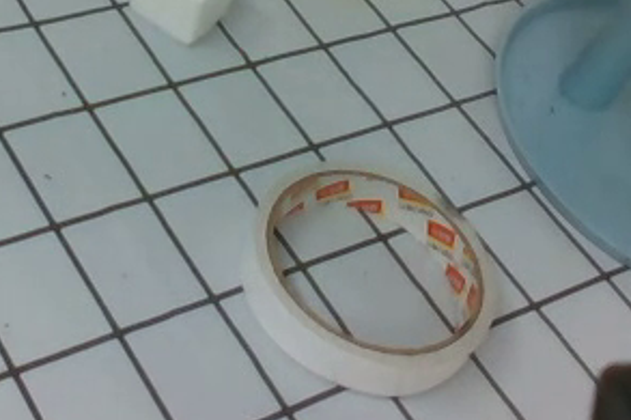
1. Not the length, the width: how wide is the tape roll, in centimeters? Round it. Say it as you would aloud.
nine centimetres
